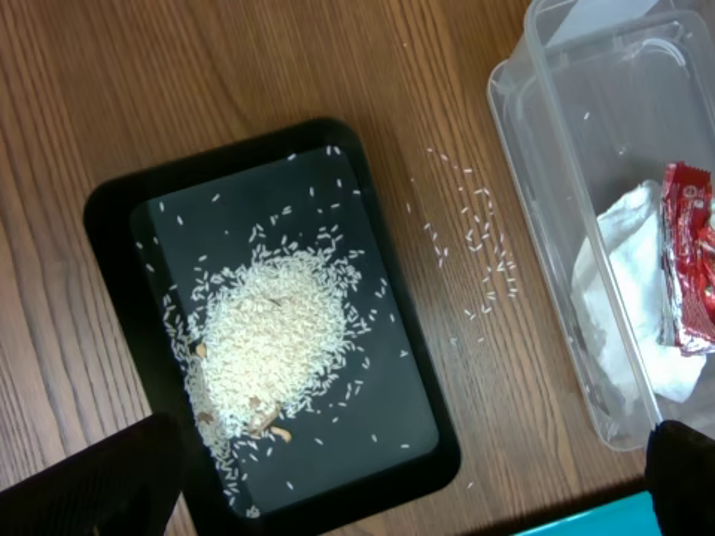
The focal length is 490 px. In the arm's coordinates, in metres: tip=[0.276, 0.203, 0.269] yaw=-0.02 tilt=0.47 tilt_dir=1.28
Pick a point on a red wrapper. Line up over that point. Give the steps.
Red wrapper: pixel (712, 314)
Going straight down, the gripper lands at: (367, 311)
Error right in the picture ≈ 0.237 m
Error up in the picture ≈ 0.003 m
Picture right, in the arm's axes = (cos(yaw), sin(yaw)) = (cos(-0.02), sin(-0.02)) = (1.000, -0.020)
Picture up, in the arm's axes = (-sin(yaw), cos(yaw)) = (0.020, 1.000)
Move = error right × picture right + error up × picture up = 0.237 × (1.000, -0.020) + 0.003 × (0.020, 1.000) = (0.237, -0.002) m
New position = tip + move = (0.276, 0.203) + (0.237, -0.002) = (0.513, 0.201) m
Length of the move = √(0.237² + (-0.002)²) = 0.237 m
Lined up before the move (within 0.02 m)? 0.237 ≥ 0.02, so no
